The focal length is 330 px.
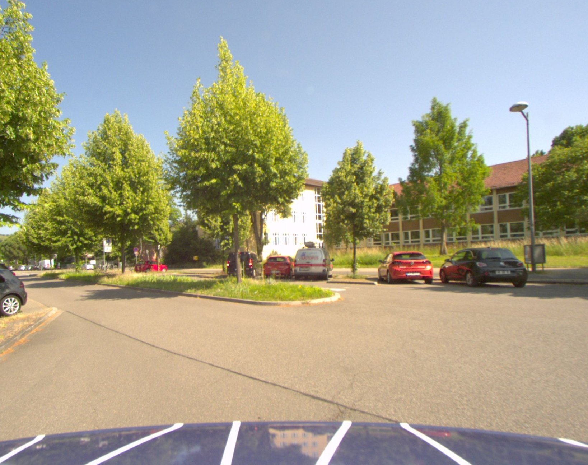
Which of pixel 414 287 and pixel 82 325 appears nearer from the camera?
pixel 82 325

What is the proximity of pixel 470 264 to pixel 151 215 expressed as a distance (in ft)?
49.6

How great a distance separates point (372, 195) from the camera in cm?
1652

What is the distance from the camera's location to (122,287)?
1530cm

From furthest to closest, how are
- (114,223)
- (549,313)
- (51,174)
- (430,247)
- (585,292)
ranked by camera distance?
(430,247) > (114,223) > (585,292) > (549,313) > (51,174)

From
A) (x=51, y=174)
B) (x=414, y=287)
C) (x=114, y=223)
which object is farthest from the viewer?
(x=114, y=223)

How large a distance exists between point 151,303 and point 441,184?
26957 millimetres

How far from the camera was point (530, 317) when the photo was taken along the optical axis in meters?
7.48

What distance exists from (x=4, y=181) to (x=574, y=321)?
1137 centimetres

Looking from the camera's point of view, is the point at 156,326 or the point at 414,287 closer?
the point at 156,326

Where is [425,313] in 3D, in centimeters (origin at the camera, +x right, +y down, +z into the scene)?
(292, 190, 807)

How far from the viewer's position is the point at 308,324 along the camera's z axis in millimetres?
6959

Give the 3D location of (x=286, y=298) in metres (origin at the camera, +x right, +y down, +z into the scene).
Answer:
(-0.30, 1.87, 9.25)

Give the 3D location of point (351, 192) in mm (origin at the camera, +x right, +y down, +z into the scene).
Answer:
(2457, -1807, 16070)

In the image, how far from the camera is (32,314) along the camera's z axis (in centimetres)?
905

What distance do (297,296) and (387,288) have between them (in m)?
5.69

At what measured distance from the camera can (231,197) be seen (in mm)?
10426

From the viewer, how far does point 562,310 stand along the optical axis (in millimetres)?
8566

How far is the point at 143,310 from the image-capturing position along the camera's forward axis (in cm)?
915

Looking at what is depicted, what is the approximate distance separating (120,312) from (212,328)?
13.2 ft

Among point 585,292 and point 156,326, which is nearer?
point 156,326

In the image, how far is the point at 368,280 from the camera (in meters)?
17.2

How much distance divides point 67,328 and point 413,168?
32.3 meters
